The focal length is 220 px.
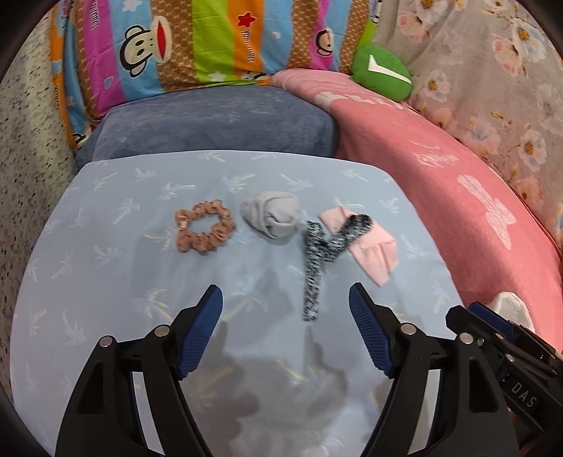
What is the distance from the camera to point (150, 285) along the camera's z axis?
0.185 meters

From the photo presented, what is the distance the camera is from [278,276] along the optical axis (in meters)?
0.220

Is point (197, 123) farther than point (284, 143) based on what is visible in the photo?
No

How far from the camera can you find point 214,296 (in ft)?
0.338

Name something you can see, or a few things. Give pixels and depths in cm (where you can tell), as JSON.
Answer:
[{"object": "light blue cloth", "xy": [106, 266], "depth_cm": 18.3}, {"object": "green pillow", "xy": [381, 71], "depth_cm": 80.1}, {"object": "rolled grey sock", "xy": [272, 214], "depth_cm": 22.0}, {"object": "striped monkey-print cover", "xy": [197, 42]}, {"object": "black-and-white speckled band", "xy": [318, 257]}, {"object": "blue cushion", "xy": [211, 123], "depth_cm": 45.5}]

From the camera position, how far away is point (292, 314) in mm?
197

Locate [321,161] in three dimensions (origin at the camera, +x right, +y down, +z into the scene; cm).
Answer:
(6.4, -12.7, 38.4)

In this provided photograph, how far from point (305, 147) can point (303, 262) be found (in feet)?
1.563

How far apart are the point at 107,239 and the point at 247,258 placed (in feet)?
0.617

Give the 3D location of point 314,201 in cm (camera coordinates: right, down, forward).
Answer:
(3.9, -4.1, 30.5)

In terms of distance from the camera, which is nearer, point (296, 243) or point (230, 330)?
point (230, 330)

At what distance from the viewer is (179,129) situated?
41.3 centimetres

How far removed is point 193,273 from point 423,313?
270 millimetres

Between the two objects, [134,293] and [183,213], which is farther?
[183,213]

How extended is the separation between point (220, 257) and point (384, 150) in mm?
469

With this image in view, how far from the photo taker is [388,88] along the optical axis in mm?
842

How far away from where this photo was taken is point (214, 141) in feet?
1.495

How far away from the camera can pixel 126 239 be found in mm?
212
